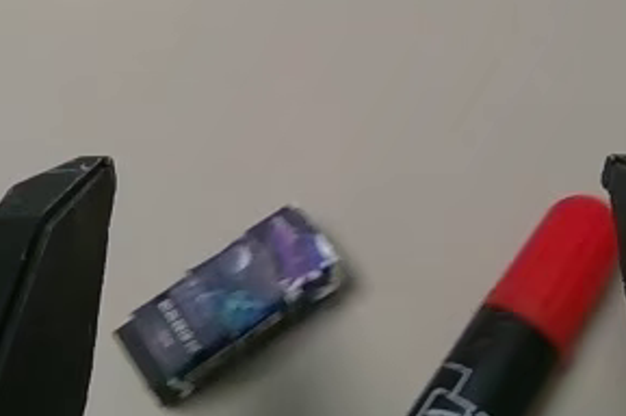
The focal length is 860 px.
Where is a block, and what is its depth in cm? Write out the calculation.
Pixel: (235, 302)
Edges: (136, 369), (326, 236)
Size in the image = √((326 - 136)² + (369 - 236)²) = 232 px
Physical size ≈ 4.2 cm
Distance = focal length × physical size / size in the image = 860 × 4.2 / 232 = 15.6 cm
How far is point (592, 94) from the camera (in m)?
0.187
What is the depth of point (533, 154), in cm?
18.0
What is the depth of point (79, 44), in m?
0.202
